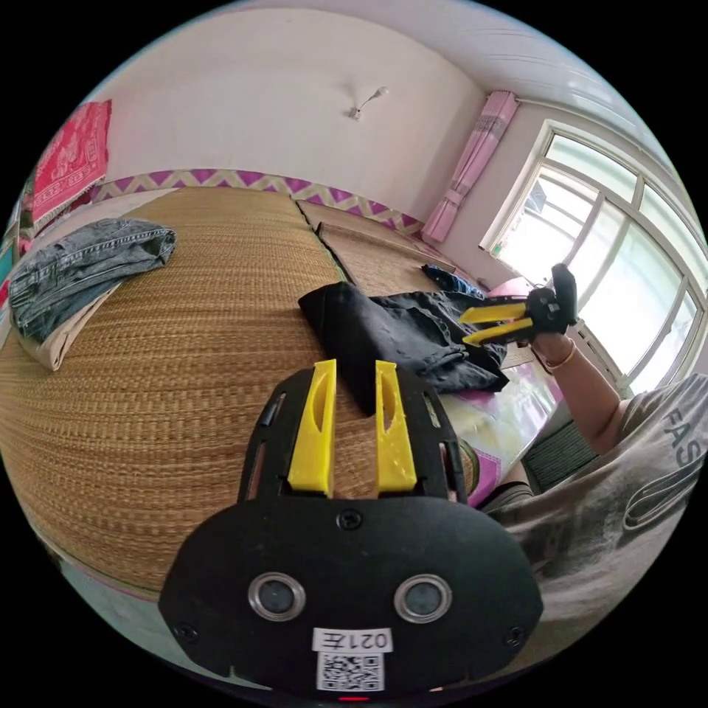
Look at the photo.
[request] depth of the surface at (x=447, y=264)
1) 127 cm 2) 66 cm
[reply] 1
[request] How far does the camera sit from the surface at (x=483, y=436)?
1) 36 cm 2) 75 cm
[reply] 1
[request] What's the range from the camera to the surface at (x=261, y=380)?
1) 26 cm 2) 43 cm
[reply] 1
